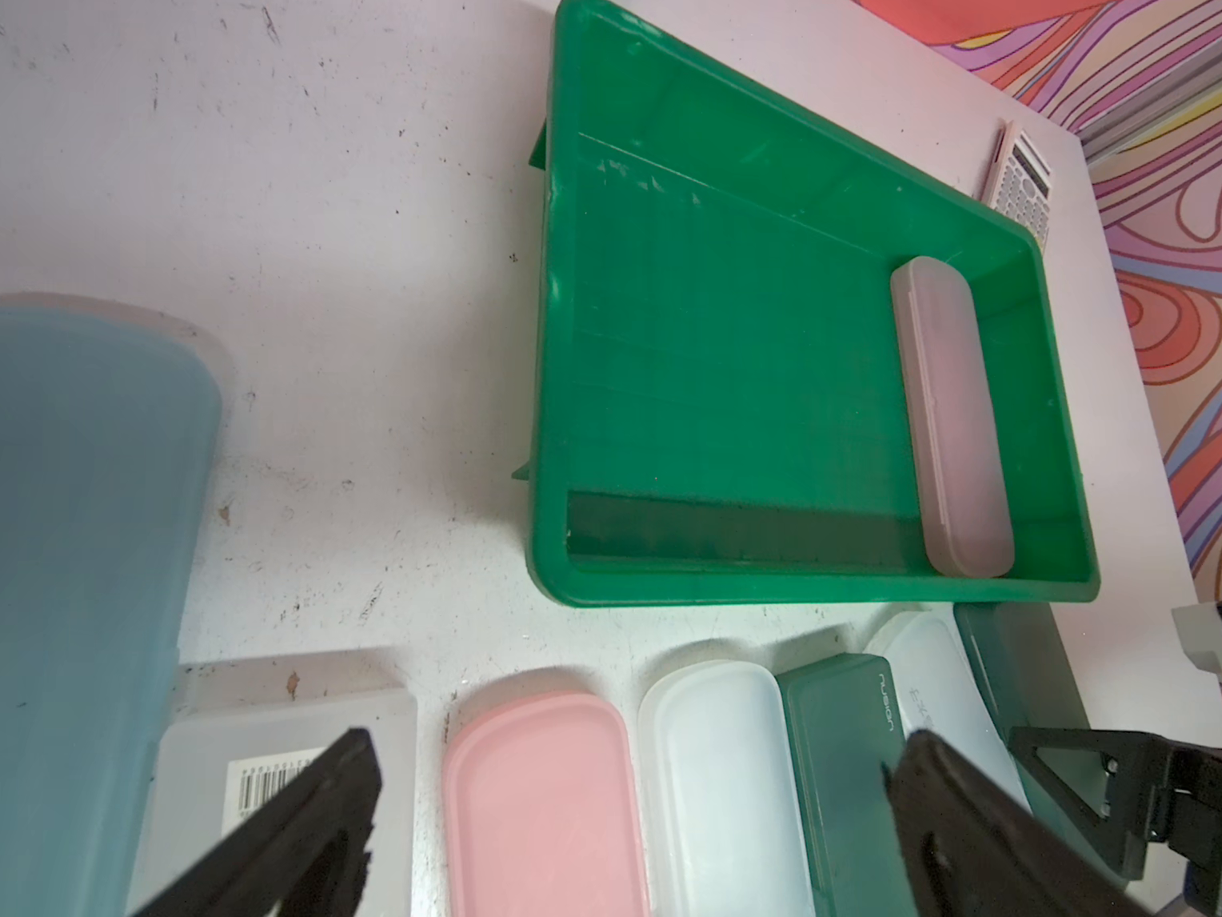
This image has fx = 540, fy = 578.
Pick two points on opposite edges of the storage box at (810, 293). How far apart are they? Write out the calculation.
Actual span ≈ 24.2 cm
Opposite edges: (809, 110), (814, 602)
Apparent span = √((814 − 809)² + (602 − 110)²) = 492 px
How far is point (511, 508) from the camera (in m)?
0.240
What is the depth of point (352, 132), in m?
0.240
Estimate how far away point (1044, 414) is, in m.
0.371
